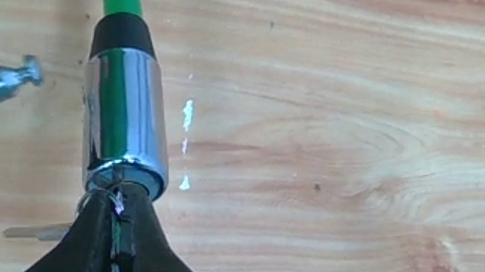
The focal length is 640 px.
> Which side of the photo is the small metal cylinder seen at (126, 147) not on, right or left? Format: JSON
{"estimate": "right"}
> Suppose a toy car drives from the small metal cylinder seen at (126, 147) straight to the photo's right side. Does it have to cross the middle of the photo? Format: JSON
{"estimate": "yes"}
